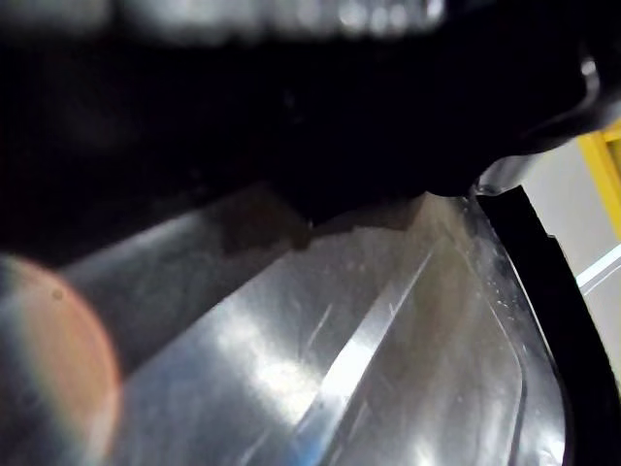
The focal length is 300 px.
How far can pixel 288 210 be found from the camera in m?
0.075

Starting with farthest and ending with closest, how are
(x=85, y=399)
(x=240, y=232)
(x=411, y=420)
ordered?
(x=411, y=420) → (x=240, y=232) → (x=85, y=399)

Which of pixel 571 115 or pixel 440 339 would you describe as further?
pixel 440 339

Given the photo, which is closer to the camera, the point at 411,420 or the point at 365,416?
the point at 365,416

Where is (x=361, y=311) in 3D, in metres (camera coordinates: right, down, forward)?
(0.012, 0.016, 0.079)

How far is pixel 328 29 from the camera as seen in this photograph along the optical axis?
0.090 meters

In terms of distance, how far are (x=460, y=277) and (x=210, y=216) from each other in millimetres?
106

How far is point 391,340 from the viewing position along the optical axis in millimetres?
82

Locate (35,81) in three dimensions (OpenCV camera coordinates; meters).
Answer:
(-0.057, -0.034, 0.061)

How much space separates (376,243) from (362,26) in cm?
6.2

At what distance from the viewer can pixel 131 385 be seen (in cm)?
4.2

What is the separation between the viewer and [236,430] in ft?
0.157

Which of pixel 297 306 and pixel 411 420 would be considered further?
pixel 411 420

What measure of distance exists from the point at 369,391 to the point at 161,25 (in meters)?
0.099

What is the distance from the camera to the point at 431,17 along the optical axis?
0.066 meters

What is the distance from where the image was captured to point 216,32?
0.256 ft

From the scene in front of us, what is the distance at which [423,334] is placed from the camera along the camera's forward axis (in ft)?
0.306

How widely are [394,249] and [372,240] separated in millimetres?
11

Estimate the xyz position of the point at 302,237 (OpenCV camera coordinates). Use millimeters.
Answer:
(-4, -3, 76)

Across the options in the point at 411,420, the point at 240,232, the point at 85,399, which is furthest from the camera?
the point at 411,420

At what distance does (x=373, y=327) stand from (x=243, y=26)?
87 millimetres

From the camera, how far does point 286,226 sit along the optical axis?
0.072 metres

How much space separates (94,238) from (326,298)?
47 mm
